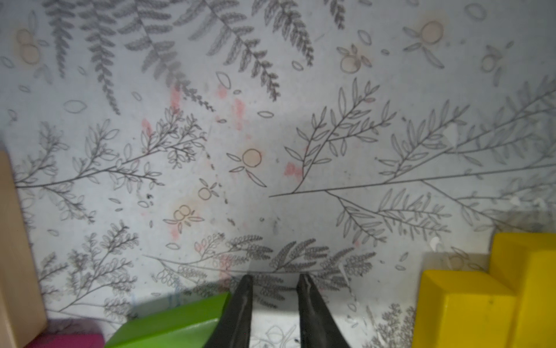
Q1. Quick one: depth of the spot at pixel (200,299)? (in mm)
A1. 101 mm

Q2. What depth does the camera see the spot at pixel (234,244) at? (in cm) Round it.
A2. 10 cm

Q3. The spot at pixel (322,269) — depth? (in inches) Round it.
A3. 4 in

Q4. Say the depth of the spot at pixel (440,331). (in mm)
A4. 83 mm

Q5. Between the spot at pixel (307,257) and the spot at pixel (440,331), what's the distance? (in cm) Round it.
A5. 6 cm

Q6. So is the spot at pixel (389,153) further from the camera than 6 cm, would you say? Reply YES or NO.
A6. YES

